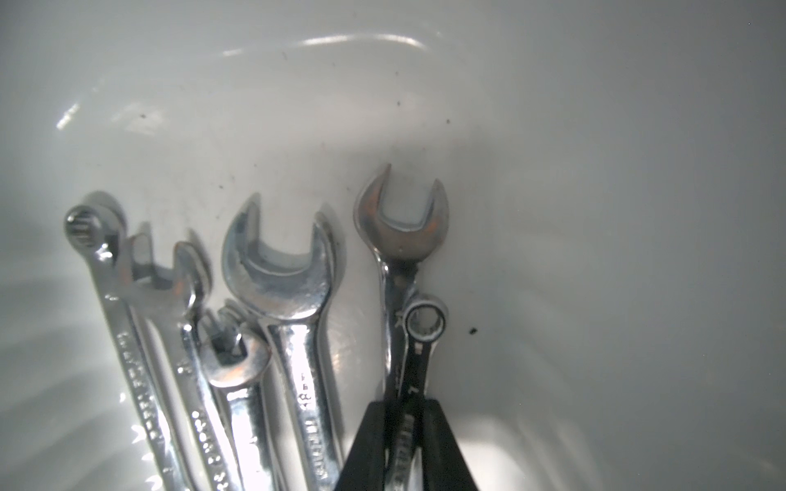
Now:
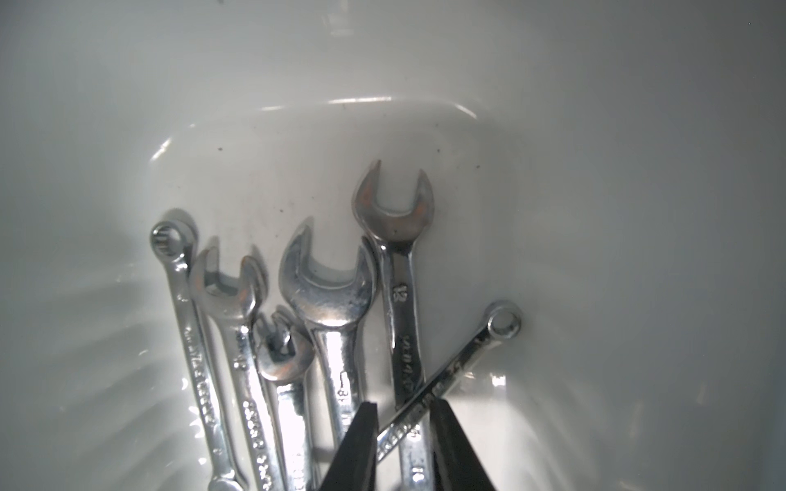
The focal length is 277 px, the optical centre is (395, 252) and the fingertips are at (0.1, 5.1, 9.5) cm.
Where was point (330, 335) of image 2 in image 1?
[286, 330]
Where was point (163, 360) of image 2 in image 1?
[93, 369]
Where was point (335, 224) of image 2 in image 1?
[285, 201]
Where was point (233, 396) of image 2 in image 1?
[181, 406]
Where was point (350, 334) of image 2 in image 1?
[311, 328]
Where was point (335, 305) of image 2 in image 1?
[289, 294]
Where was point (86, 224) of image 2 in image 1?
out of view
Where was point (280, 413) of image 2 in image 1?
[233, 424]
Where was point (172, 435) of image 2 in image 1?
[113, 456]
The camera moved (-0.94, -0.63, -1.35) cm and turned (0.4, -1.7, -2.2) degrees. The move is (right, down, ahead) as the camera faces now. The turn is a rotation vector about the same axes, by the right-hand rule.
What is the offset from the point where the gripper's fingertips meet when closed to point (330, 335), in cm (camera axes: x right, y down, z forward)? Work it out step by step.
In image 1: (286, 330)
Lens distortion: small
Corrected for the turn = (286, 330) rotated by (-0.4, 1.7, 2.2) degrees = (292, 327)
Shift in x = 292 - 330 = -38 px
Pixels from centre = 292 - 395 = -103 px
Depth = (focal length * move right - pixels from centre * move ahead) / shift = (277 * (-0.94) - (-103) * (-1.35)) / (-38) = (-260.38 - 139.05) / (-38) = -399.43 / (-38) = 10.5 cm
Right of the camera ≈ -2.5 cm
Down from the camera ≈ 2.9 cm
Offset = (right, down, depth) - fingertips = (-2.5, 2.9, 10.5) - (0.1, 5.1, 9.5) = (-2.6, -2.2, 1.0) cm
Between the fingers? no
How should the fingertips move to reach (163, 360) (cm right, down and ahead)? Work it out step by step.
In image 1: (93, 369)
Lens distortion: small
Corrected for the turn = (93, 369) rotated by (-0.4, 1.7, 2.2) degrees = (106, 356)
Shift in x = 106 - 163 = -57 px
Pixels from centre = 106 - 395 = -289 px
Depth = (focal length * move right - pixels from centre * move ahead) / shift = (277 * (-0.94) - (-289) * (-1.35)) / (-57) = (-260.38 - 390.15) / (-57) = -650.53 / (-57) = 11.4 cm
Right of the camera ≈ -9.6 cm
Down from the camera ≈ 4.1 cm
Offset = (right, down, depth) - fingertips = (-9.6, 4.1, 11.4) - (0.1, 5.1, 9.5) = (-9.7, -1.0, 1.9) cm
Between the fingers? no
